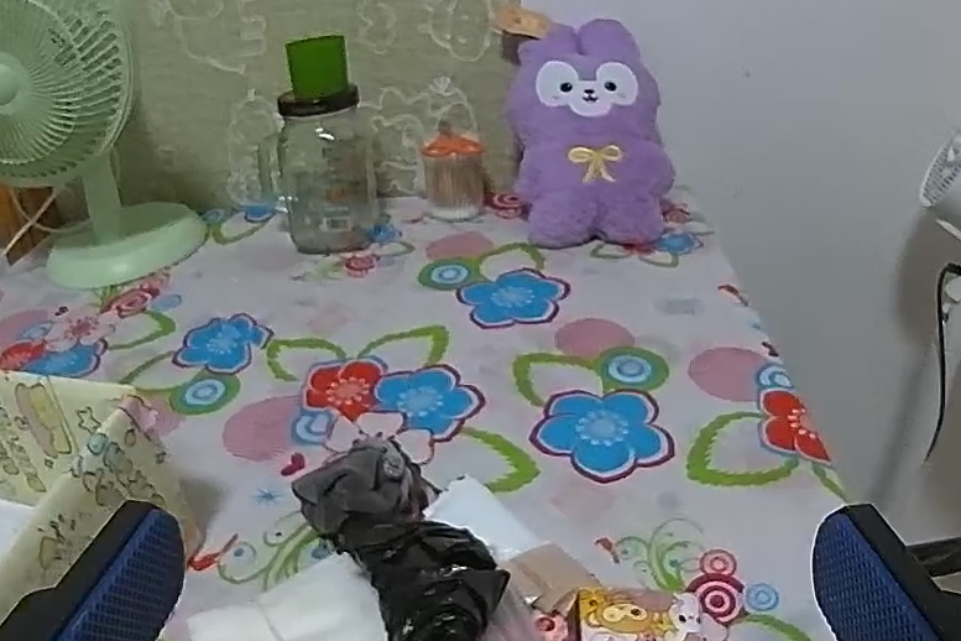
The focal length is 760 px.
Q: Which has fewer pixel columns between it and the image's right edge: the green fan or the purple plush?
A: the purple plush
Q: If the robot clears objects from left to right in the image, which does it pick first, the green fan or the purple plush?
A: the green fan
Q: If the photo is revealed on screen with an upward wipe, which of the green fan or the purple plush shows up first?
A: the purple plush
